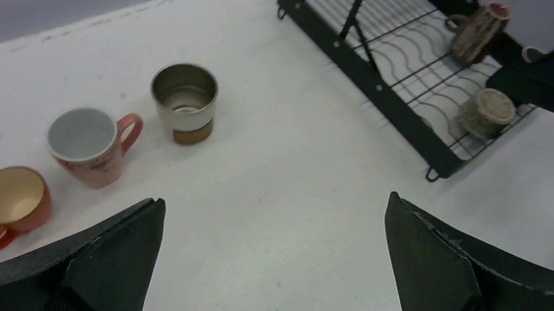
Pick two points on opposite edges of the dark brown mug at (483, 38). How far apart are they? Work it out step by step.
Actual size ~ 7.0 cm
Opposite edges: (475, 13), (488, 53)
Size in pixels = sqrt((488 - 475)**2 + (53 - 13)**2) = 42 px
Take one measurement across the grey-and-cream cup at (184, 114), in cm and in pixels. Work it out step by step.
Actual size ~ 9.8 cm
Opposite edges: (184, 64), (184, 144)
Size in pixels = 144 - 64 = 80 px
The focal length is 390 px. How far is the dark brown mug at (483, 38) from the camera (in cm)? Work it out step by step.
Distance = focal length * actual size / size in pixels = 390 * 7.0 / 42 = 65.0 cm
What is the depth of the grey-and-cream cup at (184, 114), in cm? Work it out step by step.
Distance = focal length * actual size / size in pixels = 390 * 9.8 / 80 = 47.8 cm
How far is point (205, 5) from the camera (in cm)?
63.7
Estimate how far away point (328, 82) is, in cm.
60.4
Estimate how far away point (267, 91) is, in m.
0.57
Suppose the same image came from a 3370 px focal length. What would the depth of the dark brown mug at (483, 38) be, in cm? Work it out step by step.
Distance = focal length * actual size / size in pixels = 3370 * 7.0 / 42 = 561.7 cm
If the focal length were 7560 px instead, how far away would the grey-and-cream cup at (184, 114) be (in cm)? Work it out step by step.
Distance = focal length * actual size / size in pixels = 7560 * 9.8 / 80 = 926.1 cm
